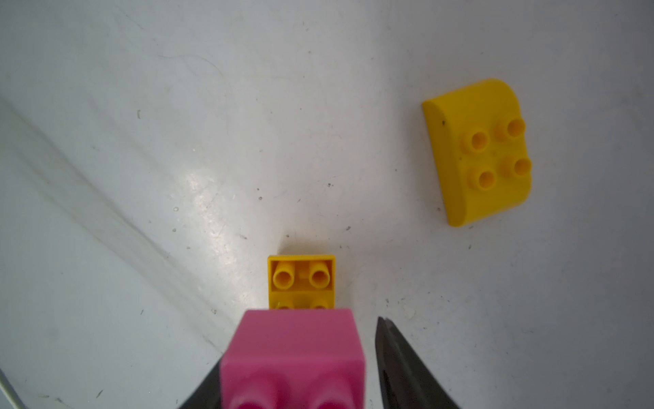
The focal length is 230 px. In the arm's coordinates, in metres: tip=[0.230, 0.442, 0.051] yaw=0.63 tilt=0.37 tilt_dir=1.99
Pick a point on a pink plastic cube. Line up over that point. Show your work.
Pink plastic cube: at (294, 361)
Going straight down, the gripper lands at: (314, 295)
Gap right in the picture: about -0.010 m
Gap up in the picture: about 0.024 m (measured parallel to the ground, though from here the point appears below the landing spot)
Picture right, in the arm's axes = (cos(yaw), sin(yaw)) = (cos(0.63), sin(0.63)) = (0.808, 0.589)
Picture up, in the arm's axes = (-sin(yaw), cos(yaw)) = (-0.589, 0.808)
Move = gap right * picture right + gap up * picture up = -0.010 * (0.808, 0.589) + 0.024 * (-0.589, 0.808) = (-0.022, 0.014) m
Goal = tip + move = (0.230, 0.442) + (-0.022, 0.014) = (0.208, 0.456) m
Distance to move = sqrt((-0.022)^2 + 0.014^2) = 0.026 m
Lined up before moving (within 0.02 m)? 0.026 >= 0.02, so no
